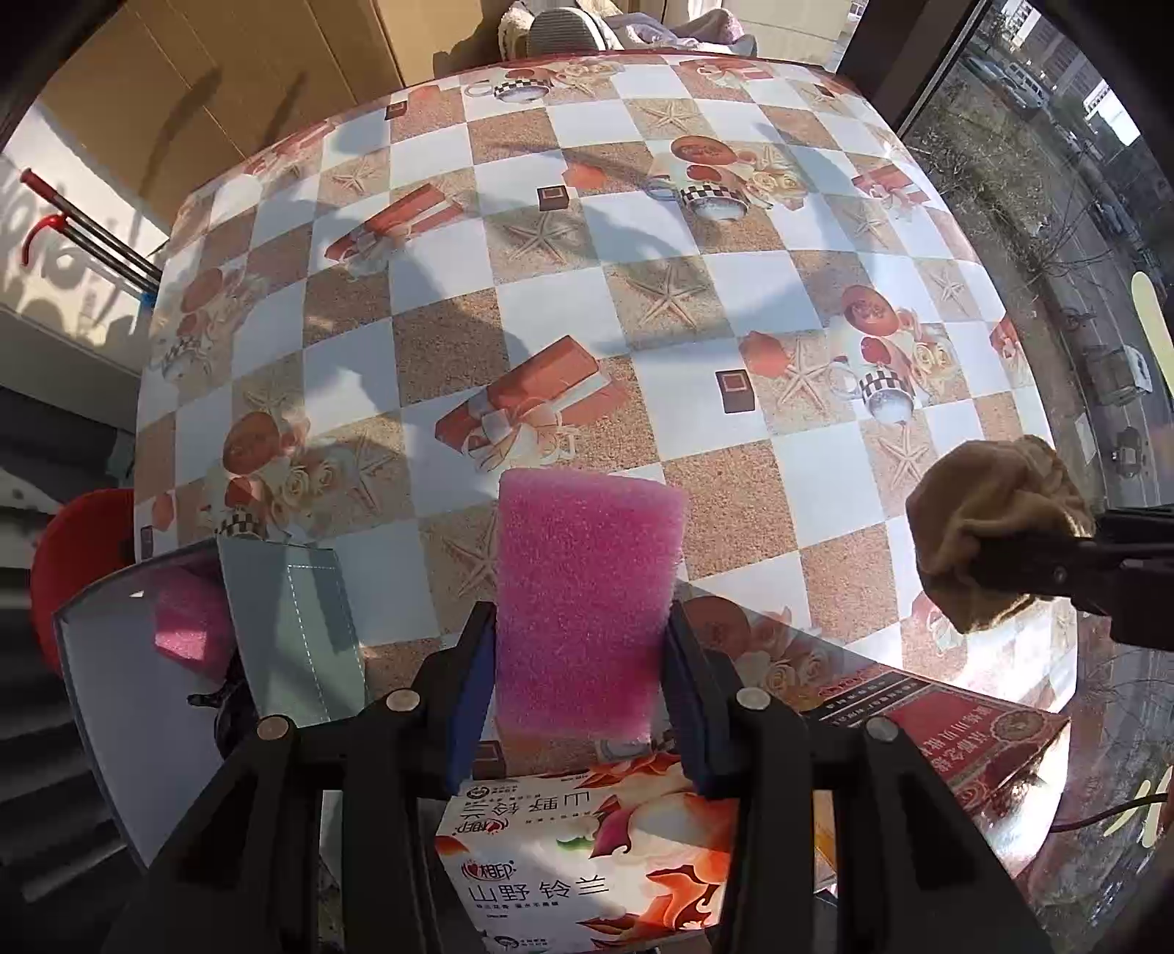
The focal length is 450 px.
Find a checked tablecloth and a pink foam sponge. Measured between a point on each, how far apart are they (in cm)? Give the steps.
Checked tablecloth: at (661, 243), depth ≈ 25.0 cm
Pink foam sponge: at (588, 602), depth ≈ 10.4 cm
Gap in the image plane ≈ 19.5 cm
Depth gap = 25.0 - 10.4 = 14.6 cm
Total distance = sqrt(gap in the image plane^2 + depth gap^2) = sqrt(19.5^2 + 14.6^2) = 24.4 cm
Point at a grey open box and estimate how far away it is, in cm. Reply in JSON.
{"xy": [287, 632], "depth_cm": 15.8}
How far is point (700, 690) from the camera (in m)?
0.081
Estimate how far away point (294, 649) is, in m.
0.160
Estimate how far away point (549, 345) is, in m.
0.241
